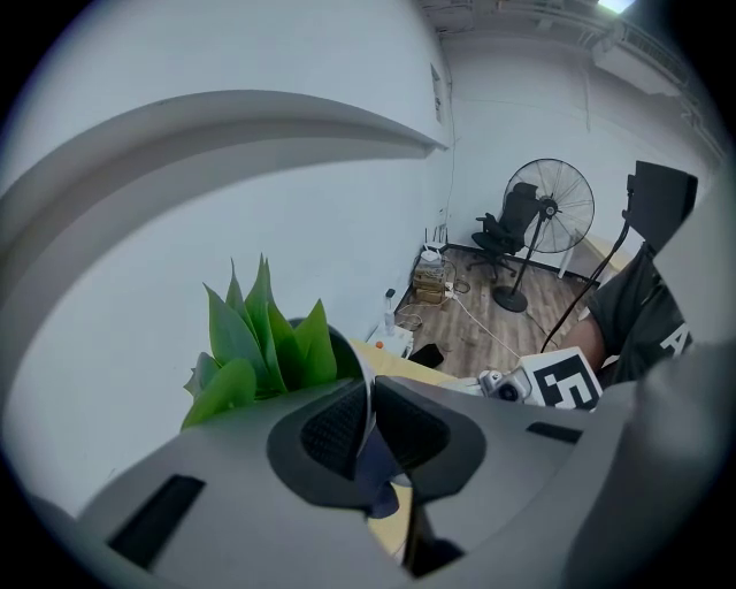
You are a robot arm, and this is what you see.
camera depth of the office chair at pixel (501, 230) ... 1.72 m
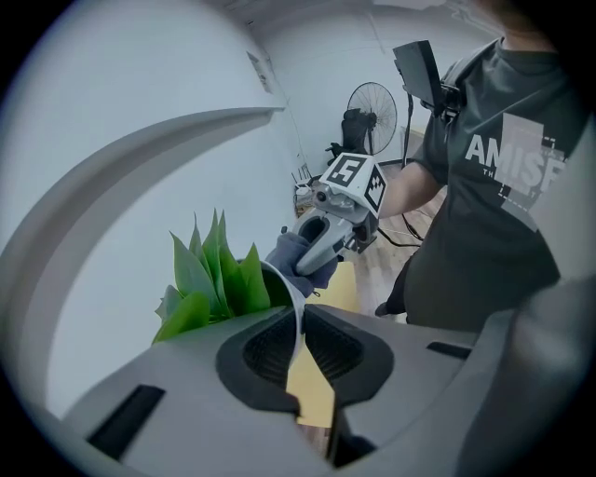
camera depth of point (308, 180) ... 1.97 m
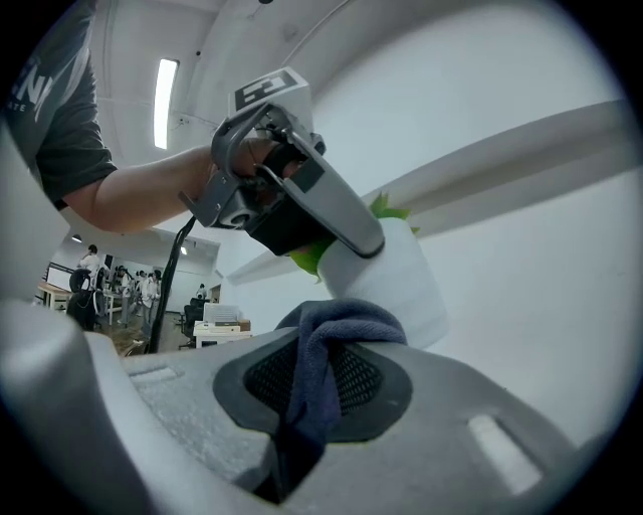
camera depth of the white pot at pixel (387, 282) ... 0.11 m
